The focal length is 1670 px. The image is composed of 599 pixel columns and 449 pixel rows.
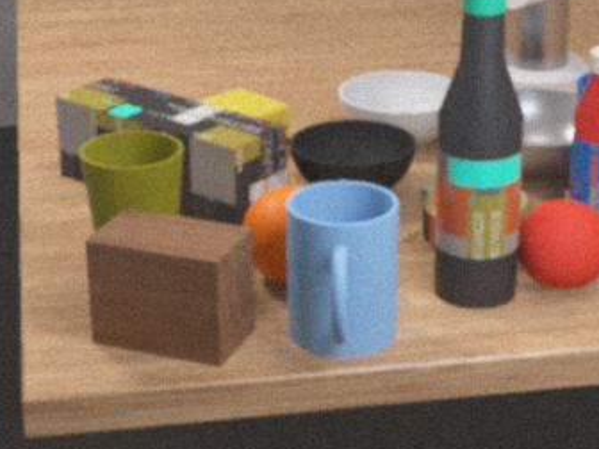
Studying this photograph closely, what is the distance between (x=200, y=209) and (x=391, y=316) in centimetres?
25.2

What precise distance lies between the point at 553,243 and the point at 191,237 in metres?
0.260

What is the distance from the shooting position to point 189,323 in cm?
111.8

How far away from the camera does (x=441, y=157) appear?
1167mm

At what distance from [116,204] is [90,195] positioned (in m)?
0.026

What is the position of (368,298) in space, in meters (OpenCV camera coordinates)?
(0.046, 0.049, 1.118)

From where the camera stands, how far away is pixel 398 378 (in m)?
1.125

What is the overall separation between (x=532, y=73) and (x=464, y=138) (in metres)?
0.431

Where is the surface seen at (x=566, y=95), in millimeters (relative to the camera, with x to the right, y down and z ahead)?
(235, -114, 1472)

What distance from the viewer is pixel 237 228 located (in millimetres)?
1138

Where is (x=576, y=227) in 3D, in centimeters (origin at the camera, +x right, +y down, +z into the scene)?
(19.7, 0.2, 118.7)

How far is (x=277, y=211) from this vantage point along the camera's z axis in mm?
1202

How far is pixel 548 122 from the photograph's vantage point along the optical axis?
147.7cm

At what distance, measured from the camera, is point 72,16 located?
1.855 meters

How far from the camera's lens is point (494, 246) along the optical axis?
3.859 ft

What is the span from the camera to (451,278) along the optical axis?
1.192 meters
